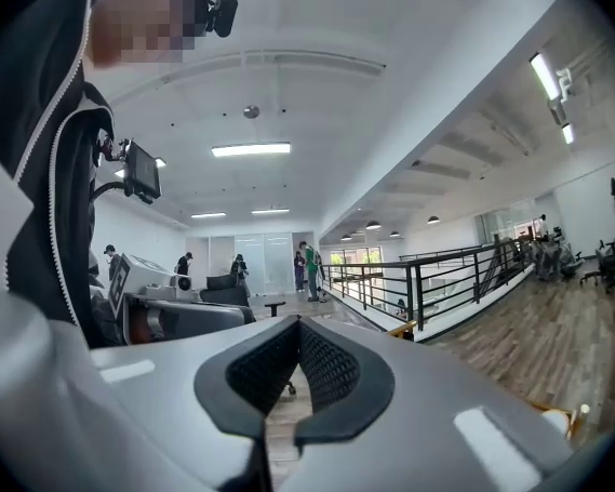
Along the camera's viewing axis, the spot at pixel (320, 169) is 431.5 centimeters out.
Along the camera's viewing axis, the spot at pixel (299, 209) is 629.6 centimeters out.
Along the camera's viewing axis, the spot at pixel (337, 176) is 386.1 centimeters out.
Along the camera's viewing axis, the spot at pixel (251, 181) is 458.2 centimeters out.
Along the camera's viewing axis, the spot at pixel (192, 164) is 326.3 centimeters out.
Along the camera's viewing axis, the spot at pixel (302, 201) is 631.2 centimeters out.
